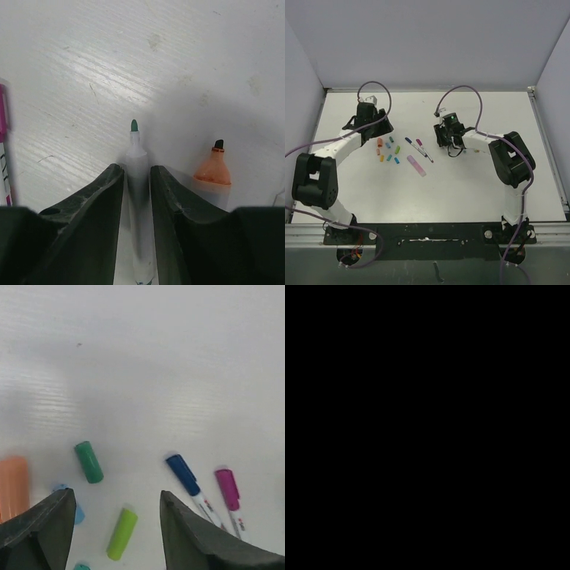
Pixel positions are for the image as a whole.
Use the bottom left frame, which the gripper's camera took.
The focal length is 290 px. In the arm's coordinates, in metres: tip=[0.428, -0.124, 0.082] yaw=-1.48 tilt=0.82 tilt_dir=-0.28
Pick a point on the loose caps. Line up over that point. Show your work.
Loose caps: at (88, 462)
Going straight down, the gripper lands at: (86, 473)
Offset right in the image ≈ 0.001 m
Offset up in the image ≈ 0.008 m
Image right, in the arm's axes = (cos(yaw), sin(yaw)) = (cos(-1.48), sin(-1.48)) = (0.091, -0.996)
Image up, in the arm's axes = (-sin(yaw), cos(yaw)) = (0.996, 0.091)
Move = offset right × image right + offset up × image up = 0.001 × (0.091, -0.996) + 0.008 × (0.996, 0.091) = (0.008, 0.000) m
New position = tip + move = (0.428, -0.124) + (0.008, 0.000) = (0.436, -0.124) m
Length of the move = √(0.008² + 0.000²) = 0.008 m
Lined up to begin with (within 0.02 m)? 0.008 < 0.02, so yes
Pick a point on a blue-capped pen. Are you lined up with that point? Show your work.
Blue-capped pen: at (183, 475)
Going straight down, the gripper lands at: (86, 473)
Offset right in the image ≈ 0.080 m
Offset up in the image ≈ -0.006 m
Image right, in the arm's axes = (cos(yaw), sin(yaw)) = (cos(-1.48), sin(-1.48)) = (0.091, -0.996)
Image up, in the arm's axes = (-sin(yaw), cos(yaw)) = (0.996, 0.091)
Move = offset right × image right + offset up × image up = 0.080 × (0.091, -0.996) + (-0.006) × (0.996, 0.091) = (0.001, -0.080) m
New position = tip + move = (0.428, -0.124) + (0.001, -0.080) = (0.429, -0.204) m
Length of the move = √(0.001² + (-0.080)²) = 0.080 m
Lined up (within 0.02 m)? 0.080 ≥ 0.02, so no
